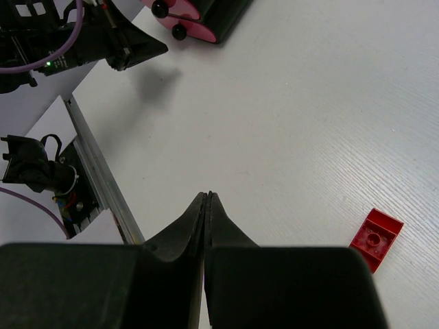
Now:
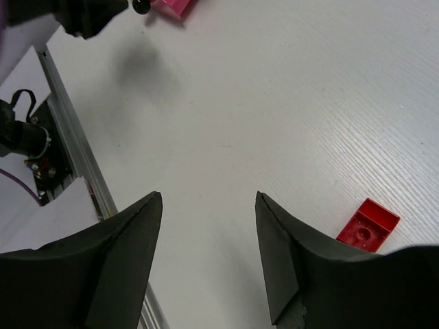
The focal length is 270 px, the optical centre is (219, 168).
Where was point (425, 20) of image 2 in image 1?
[403, 61]
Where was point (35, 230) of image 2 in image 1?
hidden
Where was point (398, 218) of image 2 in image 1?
[402, 224]
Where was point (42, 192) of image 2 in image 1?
[70, 225]
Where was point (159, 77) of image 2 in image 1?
[178, 116]
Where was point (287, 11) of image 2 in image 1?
[287, 58]
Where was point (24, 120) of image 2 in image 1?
[54, 160]
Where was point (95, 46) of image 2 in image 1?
[118, 92]
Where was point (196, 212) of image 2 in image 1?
hidden
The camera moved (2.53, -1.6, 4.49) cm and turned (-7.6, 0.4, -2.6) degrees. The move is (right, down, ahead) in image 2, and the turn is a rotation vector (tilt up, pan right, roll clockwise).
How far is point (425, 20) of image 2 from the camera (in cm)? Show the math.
In image 1: (403, 61)
Lens distortion: small
Corrected for the turn = (403, 61) rotated by (7.6, -0.4, 2.6) degrees = (417, 27)
Parallax in x = 417 - 425 = -8 px, too small to triangulate
Estimated depth ≈ 28.7 cm
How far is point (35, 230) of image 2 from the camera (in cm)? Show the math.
In image 1: hidden, so can't triangulate
Estimated depth ≈ 51.5 cm
